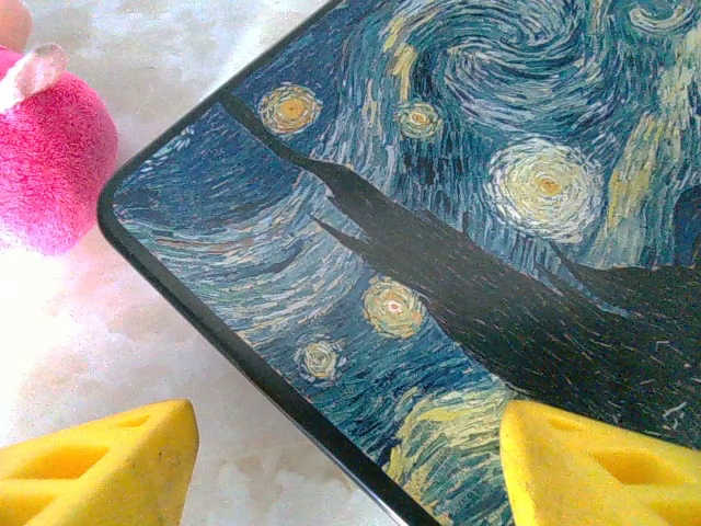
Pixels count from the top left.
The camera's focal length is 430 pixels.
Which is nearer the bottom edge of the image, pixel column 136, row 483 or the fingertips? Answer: Pixel column 136, row 483
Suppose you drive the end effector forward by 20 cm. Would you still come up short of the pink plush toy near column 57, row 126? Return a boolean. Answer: False
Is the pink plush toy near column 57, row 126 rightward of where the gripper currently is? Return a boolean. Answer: False
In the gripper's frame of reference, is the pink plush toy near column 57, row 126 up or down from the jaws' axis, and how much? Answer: 5.0 cm up
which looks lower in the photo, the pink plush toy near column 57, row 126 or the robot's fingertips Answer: The robot's fingertips
